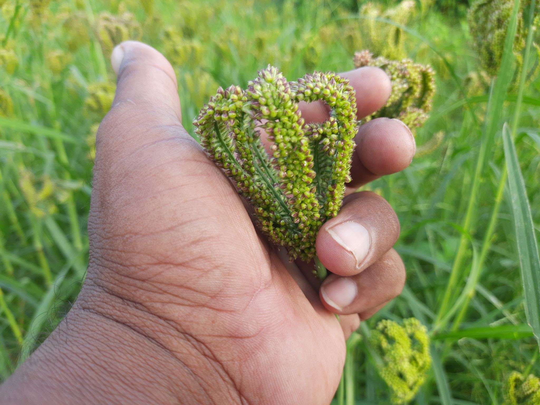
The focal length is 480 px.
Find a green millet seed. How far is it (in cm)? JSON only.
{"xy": [294, 151], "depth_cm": 14.5}
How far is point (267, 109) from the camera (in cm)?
13.8
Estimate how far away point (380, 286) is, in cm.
20.1
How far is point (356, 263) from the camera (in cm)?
17.6
